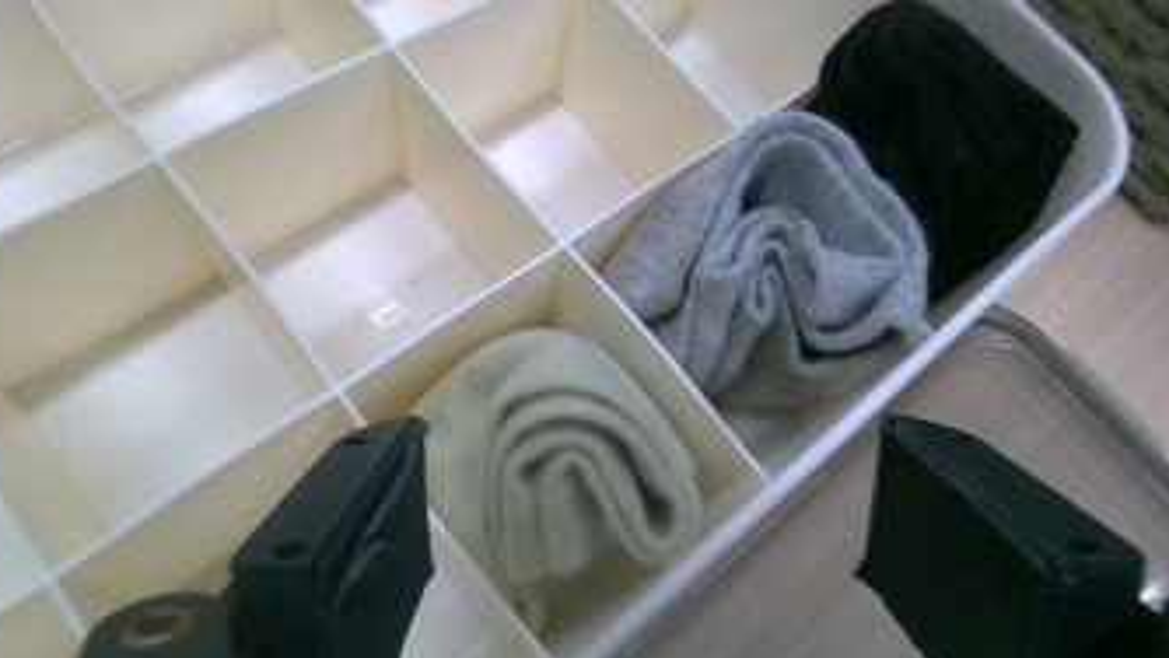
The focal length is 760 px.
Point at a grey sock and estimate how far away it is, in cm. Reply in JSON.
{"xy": [775, 264], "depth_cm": 15.9}
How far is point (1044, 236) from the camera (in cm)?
15.3
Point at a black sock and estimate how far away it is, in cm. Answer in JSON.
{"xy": [939, 120], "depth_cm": 16.6}
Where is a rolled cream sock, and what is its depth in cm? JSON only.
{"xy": [565, 463], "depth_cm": 12.5}
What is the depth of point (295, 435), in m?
0.147
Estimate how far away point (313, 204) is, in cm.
19.9
